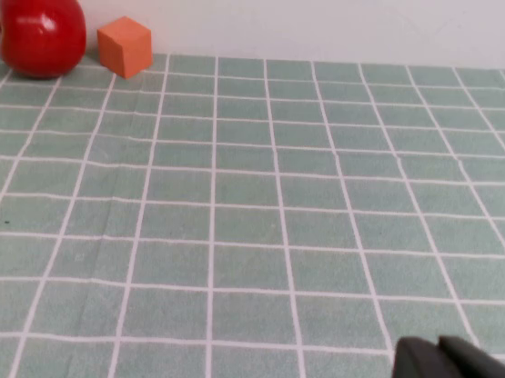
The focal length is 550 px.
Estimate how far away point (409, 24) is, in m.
0.506
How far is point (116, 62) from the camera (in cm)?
50.0
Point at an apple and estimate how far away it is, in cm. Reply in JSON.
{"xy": [41, 35], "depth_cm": 45.5}
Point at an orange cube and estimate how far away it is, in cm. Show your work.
Position in the image: (124, 41)
Opposite edges: (99, 49), (151, 44)
Size in pixels = √((151 - 99)² + (49 - 44)²) = 52 px
Real size ≈ 4.7 cm
Depth = focal length · real size / size in pixels = 550 · 4.7 / 52 = 49.7 cm
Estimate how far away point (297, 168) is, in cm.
40.2
